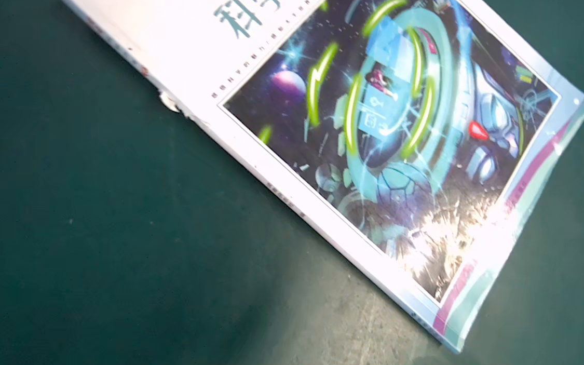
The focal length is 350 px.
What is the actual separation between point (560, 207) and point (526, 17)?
12.4 cm

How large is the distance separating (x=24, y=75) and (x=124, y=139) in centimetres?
5.1

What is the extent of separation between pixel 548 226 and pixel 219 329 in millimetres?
203

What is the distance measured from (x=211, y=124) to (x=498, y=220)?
0.173 m

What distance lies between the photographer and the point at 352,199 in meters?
0.187

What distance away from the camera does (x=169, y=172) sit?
17.6 cm

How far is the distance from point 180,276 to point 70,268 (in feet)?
0.150

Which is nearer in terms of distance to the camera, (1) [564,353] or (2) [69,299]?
(2) [69,299]

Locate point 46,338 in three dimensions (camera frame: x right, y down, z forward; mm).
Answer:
(-103, 61, 162)

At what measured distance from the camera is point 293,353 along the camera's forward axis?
0.176 metres

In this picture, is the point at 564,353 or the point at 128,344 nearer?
the point at 128,344

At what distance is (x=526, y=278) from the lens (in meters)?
0.201

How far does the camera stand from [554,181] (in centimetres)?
21.1

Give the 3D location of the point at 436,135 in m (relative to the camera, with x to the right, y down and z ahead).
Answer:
(0.087, -0.026, 0.199)

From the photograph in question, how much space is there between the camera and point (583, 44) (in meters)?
0.229

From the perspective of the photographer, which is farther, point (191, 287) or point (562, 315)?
point (562, 315)

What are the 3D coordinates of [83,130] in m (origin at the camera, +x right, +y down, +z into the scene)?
(-0.096, -0.023, 0.173)

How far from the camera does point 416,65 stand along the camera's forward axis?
20.2 centimetres

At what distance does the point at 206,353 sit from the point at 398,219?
0.114 meters

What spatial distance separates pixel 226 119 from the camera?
17.9 cm

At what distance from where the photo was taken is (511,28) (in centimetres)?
21.9
